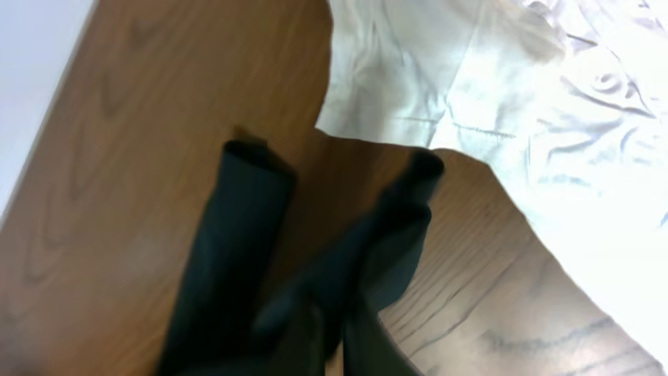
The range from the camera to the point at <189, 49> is 0.348 metres.
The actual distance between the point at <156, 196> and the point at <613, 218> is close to 0.418 metres.
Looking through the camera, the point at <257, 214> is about 0.336 metres away.
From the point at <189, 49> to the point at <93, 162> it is 0.208 metres.
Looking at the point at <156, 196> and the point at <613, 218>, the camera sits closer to the point at <613, 218>.
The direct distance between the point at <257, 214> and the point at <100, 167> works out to 0.241 metres.
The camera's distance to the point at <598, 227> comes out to 0.208 metres.
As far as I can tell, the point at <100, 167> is 0.424 metres from the camera.
